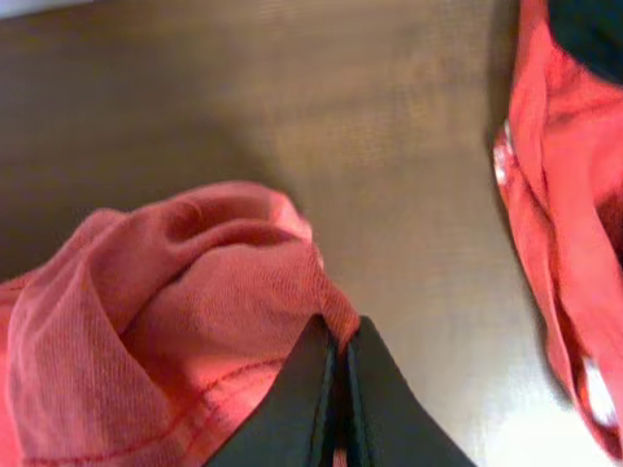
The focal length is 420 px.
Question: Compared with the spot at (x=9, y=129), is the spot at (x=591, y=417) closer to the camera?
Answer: Yes.

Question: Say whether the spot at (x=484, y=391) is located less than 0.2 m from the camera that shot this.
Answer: No.

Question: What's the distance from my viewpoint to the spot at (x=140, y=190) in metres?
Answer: 0.325

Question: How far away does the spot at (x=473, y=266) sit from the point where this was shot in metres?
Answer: 0.284

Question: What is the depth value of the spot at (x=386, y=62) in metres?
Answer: 0.289

